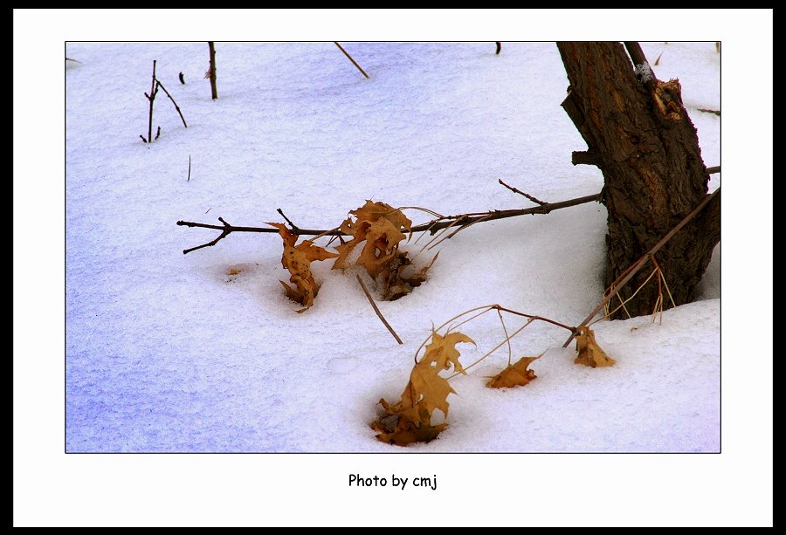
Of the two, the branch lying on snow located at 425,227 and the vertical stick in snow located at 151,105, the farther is the vertical stick in snow.
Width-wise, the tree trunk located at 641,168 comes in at 0.5 ft.
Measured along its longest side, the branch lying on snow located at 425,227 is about 2.9 ft.
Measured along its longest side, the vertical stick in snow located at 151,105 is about 0.5 ft.
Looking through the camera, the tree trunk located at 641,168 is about 5.4 ft away.
